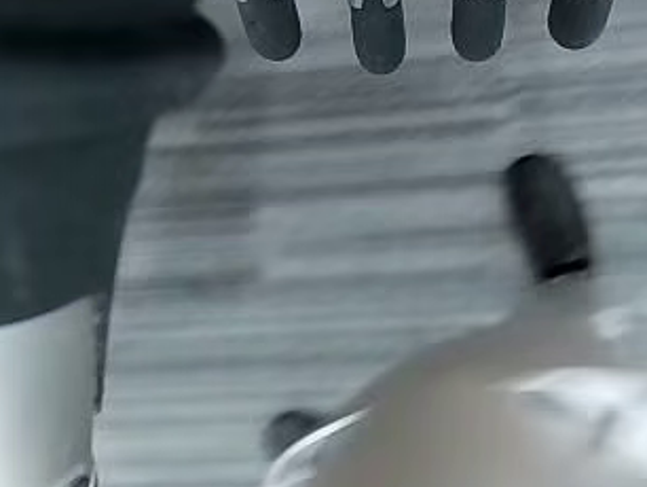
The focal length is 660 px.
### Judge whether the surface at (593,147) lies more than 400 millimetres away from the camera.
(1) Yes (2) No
(1) Yes

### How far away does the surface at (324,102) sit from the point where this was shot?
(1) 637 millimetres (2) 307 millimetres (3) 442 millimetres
(1) 637 millimetres

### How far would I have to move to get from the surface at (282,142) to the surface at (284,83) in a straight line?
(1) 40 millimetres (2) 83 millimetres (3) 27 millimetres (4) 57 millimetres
(4) 57 millimetres

